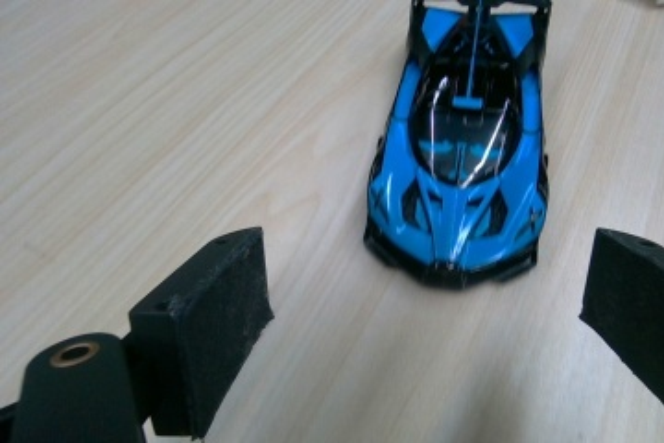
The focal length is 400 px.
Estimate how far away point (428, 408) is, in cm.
13.1
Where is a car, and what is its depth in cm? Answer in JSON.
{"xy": [458, 189], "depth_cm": 14.9}
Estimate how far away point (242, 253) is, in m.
0.085
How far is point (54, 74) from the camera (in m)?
0.234
